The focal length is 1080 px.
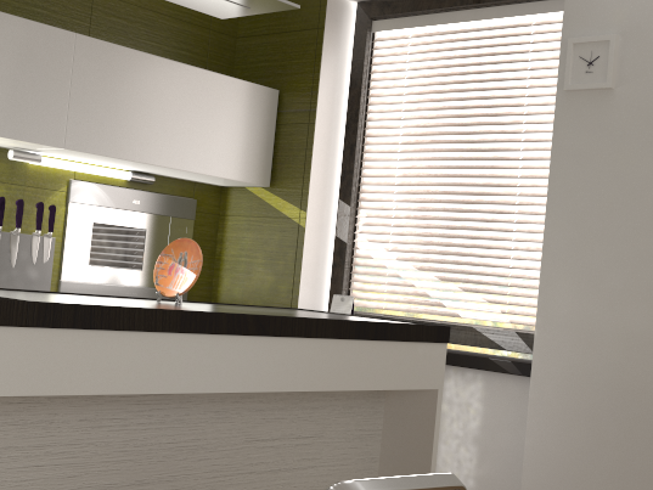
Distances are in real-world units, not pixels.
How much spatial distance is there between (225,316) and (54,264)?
1.96 meters

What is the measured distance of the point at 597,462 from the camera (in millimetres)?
3486

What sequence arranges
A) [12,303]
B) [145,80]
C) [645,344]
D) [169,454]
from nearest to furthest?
1. [12,303]
2. [169,454]
3. [645,344]
4. [145,80]

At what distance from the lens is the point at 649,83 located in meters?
3.49

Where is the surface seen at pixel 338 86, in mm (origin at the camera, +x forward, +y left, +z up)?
(4750, -54, 695)

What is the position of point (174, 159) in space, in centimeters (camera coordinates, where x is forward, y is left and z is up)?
(438, 61, 34)

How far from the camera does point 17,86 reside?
3.86m

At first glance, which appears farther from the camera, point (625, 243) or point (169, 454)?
point (625, 243)

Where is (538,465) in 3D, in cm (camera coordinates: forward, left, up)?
(363, -72, -75)

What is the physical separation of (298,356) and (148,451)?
45cm

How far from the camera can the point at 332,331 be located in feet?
9.56

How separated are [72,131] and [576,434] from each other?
2.11 meters

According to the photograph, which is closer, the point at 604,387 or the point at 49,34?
the point at 604,387

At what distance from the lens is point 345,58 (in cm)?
478

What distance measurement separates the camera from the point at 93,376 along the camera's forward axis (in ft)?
7.74

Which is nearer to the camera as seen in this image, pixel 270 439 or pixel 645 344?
pixel 270 439

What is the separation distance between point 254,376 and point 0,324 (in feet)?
2.39

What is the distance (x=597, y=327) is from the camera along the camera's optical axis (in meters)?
3.53

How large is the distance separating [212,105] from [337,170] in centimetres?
63

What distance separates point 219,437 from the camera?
2.91 meters

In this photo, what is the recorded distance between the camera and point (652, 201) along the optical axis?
3441 mm

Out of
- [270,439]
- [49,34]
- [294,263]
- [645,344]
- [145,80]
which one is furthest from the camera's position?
[294,263]

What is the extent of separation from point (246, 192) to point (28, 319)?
2711 millimetres
